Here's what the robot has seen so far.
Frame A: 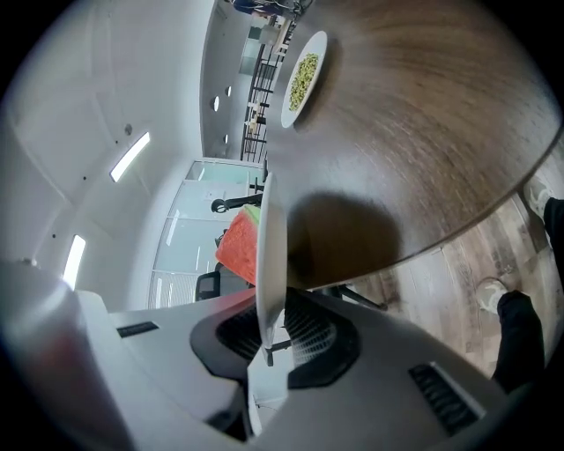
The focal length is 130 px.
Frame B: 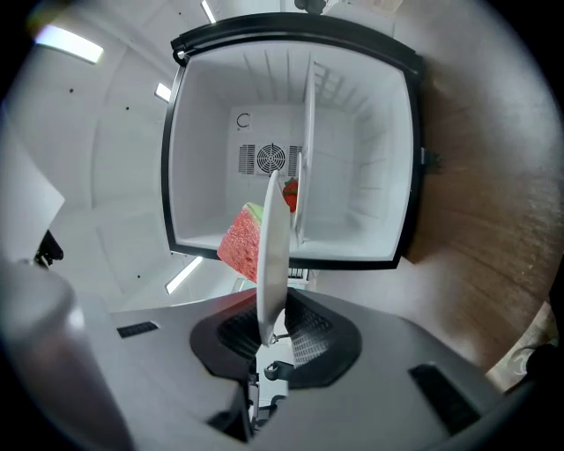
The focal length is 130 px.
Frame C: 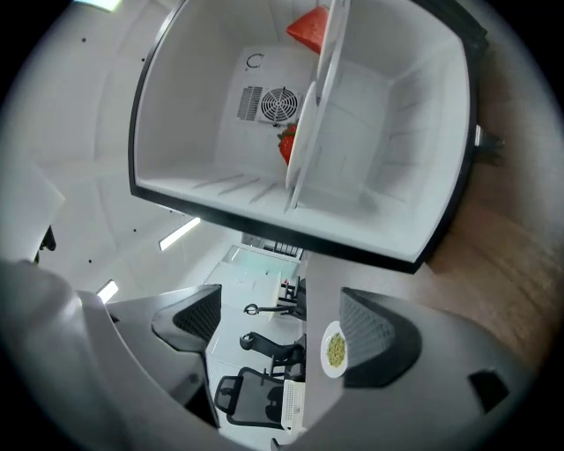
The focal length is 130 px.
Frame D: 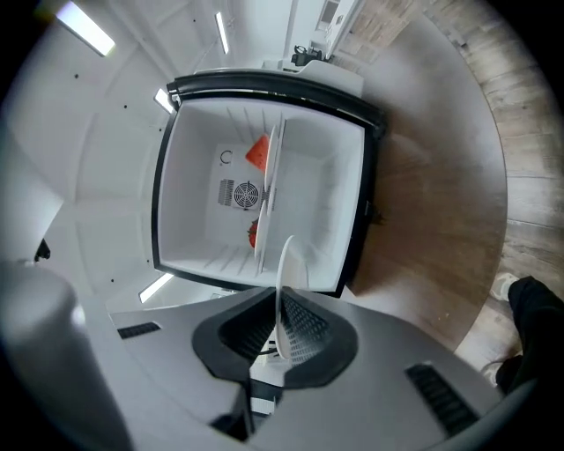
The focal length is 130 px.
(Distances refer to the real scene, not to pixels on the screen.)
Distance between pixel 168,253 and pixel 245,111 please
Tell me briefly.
The distance from pixel 168,253 to pixel 245,111 is 0.38 m.

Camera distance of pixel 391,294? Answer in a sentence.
Relative to the camera, pixel 391,294 sits at a depth of 0.18 m.

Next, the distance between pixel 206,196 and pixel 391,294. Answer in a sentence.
The real-world distance between pixel 206,196 and pixel 391,294 is approximately 0.56 m.

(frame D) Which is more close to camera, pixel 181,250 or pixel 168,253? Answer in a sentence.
From the camera's viewpoint, the closer of pixel 181,250 and pixel 168,253 is pixel 168,253.

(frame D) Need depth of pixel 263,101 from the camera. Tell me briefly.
Measured from the camera, pixel 263,101 is 0.21 m away.

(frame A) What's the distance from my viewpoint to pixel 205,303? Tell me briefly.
The distance between the lens and pixel 205,303 is 0.07 m.

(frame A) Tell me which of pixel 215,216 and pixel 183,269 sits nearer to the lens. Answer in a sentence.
Between pixel 183,269 and pixel 215,216, the nearer to the camera turns out to be pixel 183,269.

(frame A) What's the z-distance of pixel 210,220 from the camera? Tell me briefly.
The photo places pixel 210,220 at a depth of 2.53 m.

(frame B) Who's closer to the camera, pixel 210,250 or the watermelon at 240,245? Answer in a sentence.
Depth-wise, of pixel 210,250 and the watermelon at 240,245, the nearer is the watermelon at 240,245.

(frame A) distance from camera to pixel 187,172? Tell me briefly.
The depth at pixel 187,172 is 2.96 m.

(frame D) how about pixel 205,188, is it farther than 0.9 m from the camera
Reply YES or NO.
NO

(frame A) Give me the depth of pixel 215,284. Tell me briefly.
The z-distance from the camera to pixel 215,284 is 0.89 m.

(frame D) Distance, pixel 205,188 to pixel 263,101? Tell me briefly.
Straight-line distance, pixel 205,188 to pixel 263,101: 0.32 m.

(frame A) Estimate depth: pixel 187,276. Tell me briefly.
From the lens, pixel 187,276 is about 1.89 m away.

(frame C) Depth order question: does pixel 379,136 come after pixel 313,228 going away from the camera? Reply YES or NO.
YES

